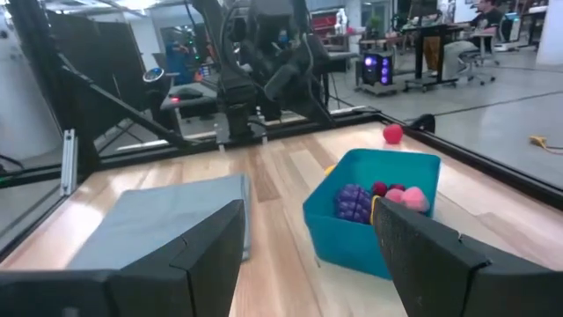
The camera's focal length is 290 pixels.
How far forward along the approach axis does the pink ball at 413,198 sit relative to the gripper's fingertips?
21.1 cm

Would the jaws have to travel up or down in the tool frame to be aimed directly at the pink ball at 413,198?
down

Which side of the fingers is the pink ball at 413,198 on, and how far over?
right: 14.9 cm

